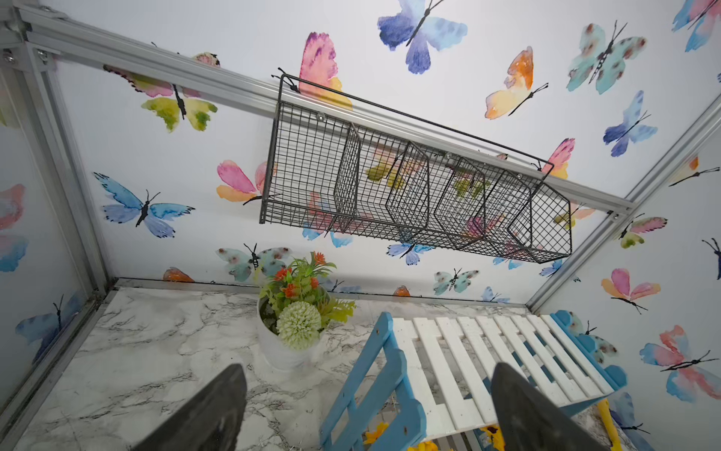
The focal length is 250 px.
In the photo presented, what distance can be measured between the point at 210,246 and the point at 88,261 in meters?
0.194

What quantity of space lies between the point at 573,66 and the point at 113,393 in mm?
903

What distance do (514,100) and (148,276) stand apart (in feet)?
2.643

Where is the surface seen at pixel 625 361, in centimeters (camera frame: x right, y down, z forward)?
(70.3, 33.0, 67.6)

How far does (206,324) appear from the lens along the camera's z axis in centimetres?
48.1

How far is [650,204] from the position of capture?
66.6cm

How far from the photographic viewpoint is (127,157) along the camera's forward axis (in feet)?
1.313

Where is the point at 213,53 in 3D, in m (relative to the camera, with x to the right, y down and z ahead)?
(-0.206, -0.226, 0.345)

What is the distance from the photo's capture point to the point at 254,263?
22.32 inches

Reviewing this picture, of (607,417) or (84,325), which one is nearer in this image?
(84,325)

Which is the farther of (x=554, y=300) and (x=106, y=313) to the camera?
(x=554, y=300)

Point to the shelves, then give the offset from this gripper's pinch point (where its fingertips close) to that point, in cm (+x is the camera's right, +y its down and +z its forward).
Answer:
(487, 351), offset (13.7, 7.6, 18.5)

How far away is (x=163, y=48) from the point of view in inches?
13.02

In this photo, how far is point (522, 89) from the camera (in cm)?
46.6

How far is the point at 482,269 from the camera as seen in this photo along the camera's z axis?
29.51 inches

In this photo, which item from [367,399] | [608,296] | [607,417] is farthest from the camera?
[608,296]

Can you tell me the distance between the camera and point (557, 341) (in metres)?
0.333

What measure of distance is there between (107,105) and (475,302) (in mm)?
925
